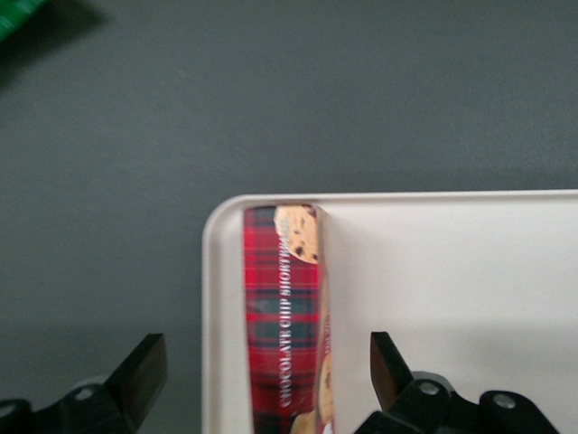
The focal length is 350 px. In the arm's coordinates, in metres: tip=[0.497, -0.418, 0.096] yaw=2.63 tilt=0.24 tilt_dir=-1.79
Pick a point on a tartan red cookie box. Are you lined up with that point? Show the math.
Tartan red cookie box: at (284, 316)
Going straight down, the gripper lands at: (265, 334)
Offset right in the image ≈ 0.010 m
Offset up in the image ≈ 0.009 m
Image right, in the arm's axes = (cos(yaw), sin(yaw)) = (cos(2.63), sin(2.63)) = (-0.872, 0.490)
Image up, in the arm's axes = (-sin(yaw), cos(yaw)) = (-0.490, -0.872)
Move = offset right × image right + offset up × image up = 0.010 × (-0.872, 0.490) + 0.009 × (-0.490, -0.872) = (-0.013, -0.003) m
New position = tip + move = (0.497, -0.418) + (-0.013, -0.003) = (0.484, -0.421) m
Distance to move = √((-0.013)² + (-0.003)²) = 0.013 m
Lined up (within 0.02 m)? 0.013 < 0.02, so yes
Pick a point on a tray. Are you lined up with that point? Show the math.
Tray: at (452, 298)
Going straight down, the gripper lands at: (265, 334)
Offset right in the image ≈ 0.120 m
Offset up in the image ≈ 0.003 m
Image right, in the arm's axes = (cos(yaw), sin(yaw)) = (cos(2.63), sin(2.63)) = (-0.872, 0.490)
Image up, in the arm's axes = (-sin(yaw), cos(yaw)) = (-0.490, -0.872)
Move = offset right × image right + offset up × image up = 0.120 × (-0.872, 0.490) + 0.003 × (-0.490, -0.872) = (-0.106, 0.056) m
New position = tip + move = (0.497, -0.418) + (-0.106, 0.056) = (0.391, -0.362) m
Distance to move = √((-0.106)² + 0.056²) = 0.120 m
Lined up (within 0.02 m)? 0.120 ≥ 0.02, so no
